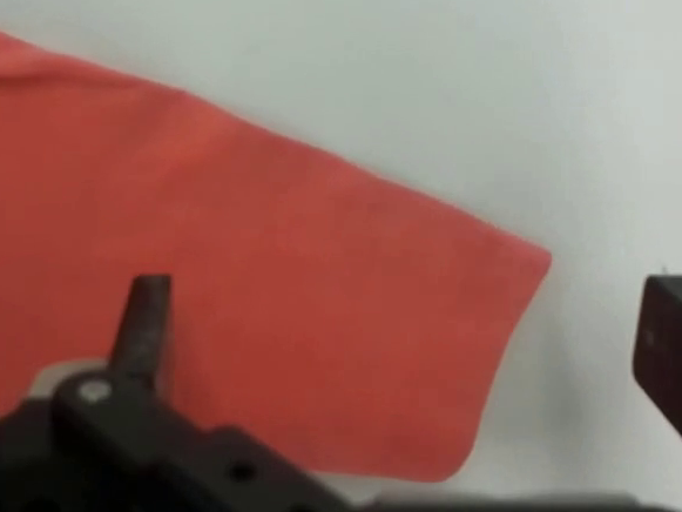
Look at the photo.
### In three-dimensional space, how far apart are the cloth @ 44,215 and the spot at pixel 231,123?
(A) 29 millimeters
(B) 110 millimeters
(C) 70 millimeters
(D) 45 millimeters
D

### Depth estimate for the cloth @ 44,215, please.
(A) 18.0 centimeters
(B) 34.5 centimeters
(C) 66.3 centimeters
A

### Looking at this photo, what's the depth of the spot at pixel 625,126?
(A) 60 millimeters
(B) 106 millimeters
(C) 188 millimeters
C

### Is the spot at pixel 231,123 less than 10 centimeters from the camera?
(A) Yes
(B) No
B

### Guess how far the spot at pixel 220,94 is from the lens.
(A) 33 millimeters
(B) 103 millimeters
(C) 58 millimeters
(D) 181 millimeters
D

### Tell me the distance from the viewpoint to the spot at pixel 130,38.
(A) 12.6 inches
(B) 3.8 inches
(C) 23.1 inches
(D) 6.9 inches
D

